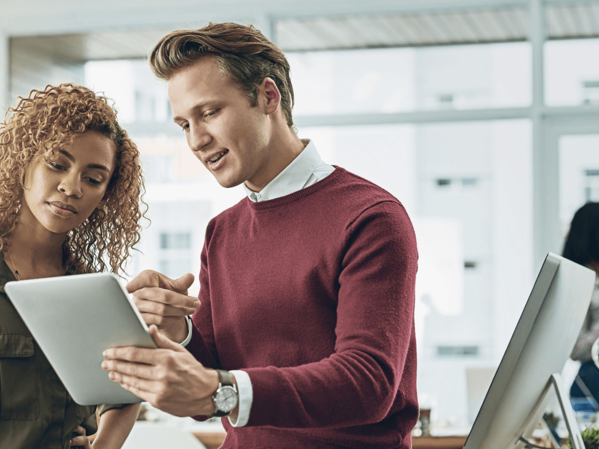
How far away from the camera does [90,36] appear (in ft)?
15.8

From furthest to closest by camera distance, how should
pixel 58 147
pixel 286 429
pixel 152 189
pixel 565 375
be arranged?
1. pixel 152 189
2. pixel 565 375
3. pixel 58 147
4. pixel 286 429

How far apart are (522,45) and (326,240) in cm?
334

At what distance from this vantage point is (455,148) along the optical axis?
412 cm

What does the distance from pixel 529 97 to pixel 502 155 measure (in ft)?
1.17

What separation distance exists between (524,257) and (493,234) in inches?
8.6

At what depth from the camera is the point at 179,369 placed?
0.94 meters

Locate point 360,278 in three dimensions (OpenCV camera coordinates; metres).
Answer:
(0.09, 0.08, 1.08)

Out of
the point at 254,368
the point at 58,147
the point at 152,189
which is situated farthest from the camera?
the point at 152,189

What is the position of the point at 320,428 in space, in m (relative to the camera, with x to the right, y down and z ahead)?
(0.03, 0.32, 1.16)

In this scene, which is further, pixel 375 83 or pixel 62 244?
pixel 375 83

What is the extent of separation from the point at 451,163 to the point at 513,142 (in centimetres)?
37

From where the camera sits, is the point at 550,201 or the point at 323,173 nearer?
the point at 323,173

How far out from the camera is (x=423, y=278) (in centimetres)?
414

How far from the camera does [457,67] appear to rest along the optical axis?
13.7 ft

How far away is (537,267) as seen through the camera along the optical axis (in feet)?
13.0

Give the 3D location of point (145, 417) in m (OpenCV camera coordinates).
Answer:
(-0.73, 0.93, 3.64)

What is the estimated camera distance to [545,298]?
3.41 feet

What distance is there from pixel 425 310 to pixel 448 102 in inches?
47.5

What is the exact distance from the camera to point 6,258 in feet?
5.11

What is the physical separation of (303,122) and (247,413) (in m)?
3.56

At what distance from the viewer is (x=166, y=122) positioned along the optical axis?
464 cm

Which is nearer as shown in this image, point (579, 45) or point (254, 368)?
point (254, 368)
